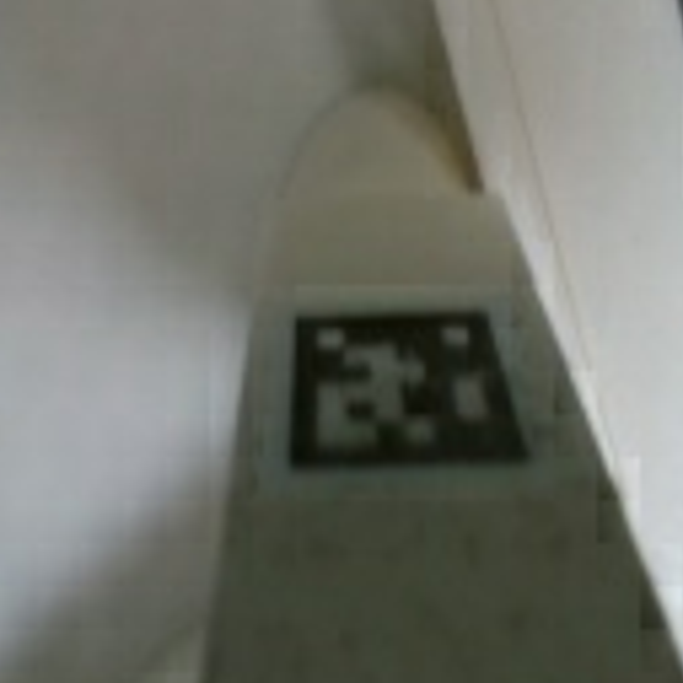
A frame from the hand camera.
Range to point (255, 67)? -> 135 mm
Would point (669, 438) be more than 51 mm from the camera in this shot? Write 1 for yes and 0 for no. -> 1
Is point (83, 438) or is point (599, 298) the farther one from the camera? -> point (83, 438)
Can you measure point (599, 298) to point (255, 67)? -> 57 mm
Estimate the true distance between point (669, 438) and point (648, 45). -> 31 mm
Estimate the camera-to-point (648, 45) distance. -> 108 mm
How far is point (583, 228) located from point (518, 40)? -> 17 mm
